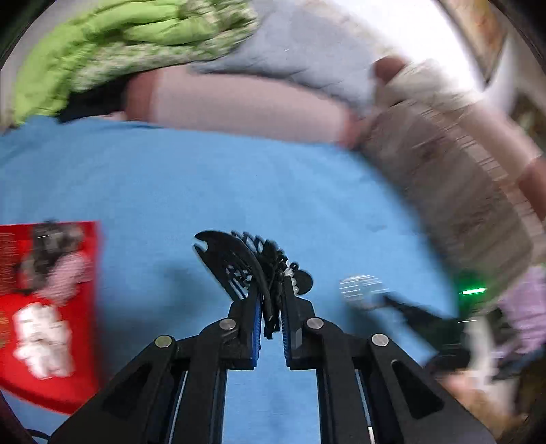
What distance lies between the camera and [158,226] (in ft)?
0.90

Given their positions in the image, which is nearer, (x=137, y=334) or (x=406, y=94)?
(x=137, y=334)

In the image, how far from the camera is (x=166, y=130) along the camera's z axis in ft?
1.50

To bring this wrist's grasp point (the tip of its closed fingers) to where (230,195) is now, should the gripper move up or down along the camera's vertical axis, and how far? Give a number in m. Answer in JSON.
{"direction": "up", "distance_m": 0.094}

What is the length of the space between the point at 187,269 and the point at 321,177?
422 millimetres

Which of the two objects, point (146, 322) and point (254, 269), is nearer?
point (254, 269)

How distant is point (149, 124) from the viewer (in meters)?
0.45

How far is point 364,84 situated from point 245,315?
2.953 feet

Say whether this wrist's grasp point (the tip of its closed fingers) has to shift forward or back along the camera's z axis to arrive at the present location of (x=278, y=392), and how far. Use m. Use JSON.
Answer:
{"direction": "forward", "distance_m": 0.052}

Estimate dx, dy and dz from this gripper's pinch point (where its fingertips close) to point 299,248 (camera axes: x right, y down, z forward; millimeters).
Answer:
(47, -1, 216)

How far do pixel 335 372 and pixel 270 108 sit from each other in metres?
0.65

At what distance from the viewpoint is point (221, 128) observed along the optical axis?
55.2cm

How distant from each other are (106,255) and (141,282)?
0.218ft

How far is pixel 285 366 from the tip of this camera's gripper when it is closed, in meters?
0.15

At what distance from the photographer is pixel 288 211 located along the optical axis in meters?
0.40

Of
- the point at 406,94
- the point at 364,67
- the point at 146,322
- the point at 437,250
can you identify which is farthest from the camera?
the point at 364,67

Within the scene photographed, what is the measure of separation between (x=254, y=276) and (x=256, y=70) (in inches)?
23.68

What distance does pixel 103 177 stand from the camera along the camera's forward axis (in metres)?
0.28

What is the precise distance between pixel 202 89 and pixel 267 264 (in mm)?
552

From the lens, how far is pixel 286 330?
0.08 metres

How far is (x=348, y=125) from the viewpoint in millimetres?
706

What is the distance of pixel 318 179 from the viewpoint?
52.5 centimetres

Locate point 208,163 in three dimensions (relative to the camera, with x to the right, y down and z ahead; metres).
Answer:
(-0.134, -0.139, 0.418)

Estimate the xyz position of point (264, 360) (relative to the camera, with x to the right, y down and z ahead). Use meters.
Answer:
(-0.008, 0.151, 0.207)

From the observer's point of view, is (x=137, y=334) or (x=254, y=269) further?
(x=137, y=334)

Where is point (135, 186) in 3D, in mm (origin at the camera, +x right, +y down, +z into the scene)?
(-235, -73, 305)

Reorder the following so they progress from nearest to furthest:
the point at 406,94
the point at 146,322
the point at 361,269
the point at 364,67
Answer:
1. the point at 146,322
2. the point at 361,269
3. the point at 406,94
4. the point at 364,67
